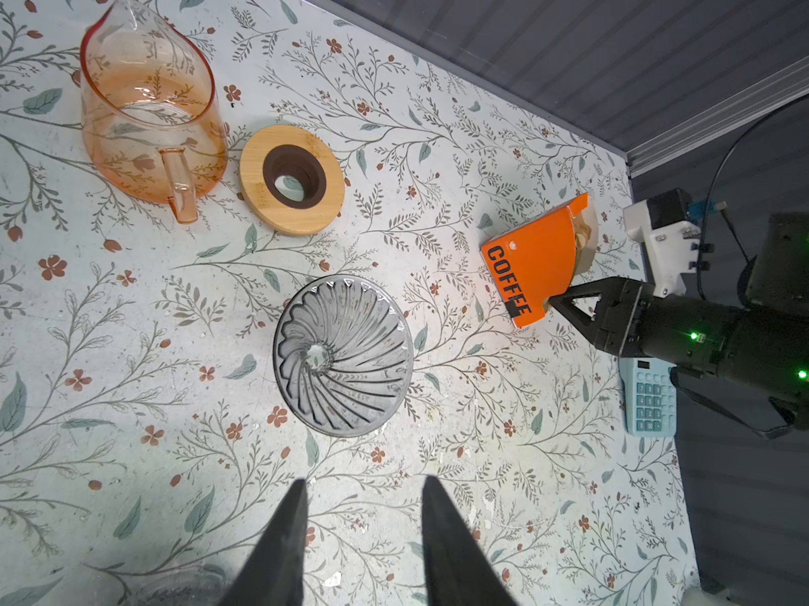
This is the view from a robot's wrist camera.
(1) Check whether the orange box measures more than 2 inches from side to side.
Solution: yes
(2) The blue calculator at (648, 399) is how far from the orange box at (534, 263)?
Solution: The 3D distance between the orange box and the blue calculator comes to 12.5 inches.
